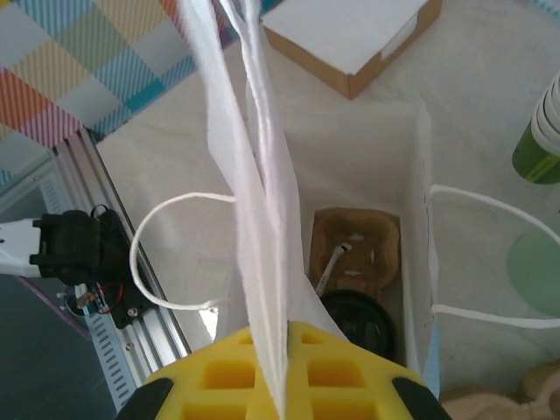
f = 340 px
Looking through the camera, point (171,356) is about 48.4 cm away.
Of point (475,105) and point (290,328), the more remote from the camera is point (475,105).
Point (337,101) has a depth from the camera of 55.3 cm.
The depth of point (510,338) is 39.0 cm.
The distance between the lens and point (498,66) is 50.1 cm.
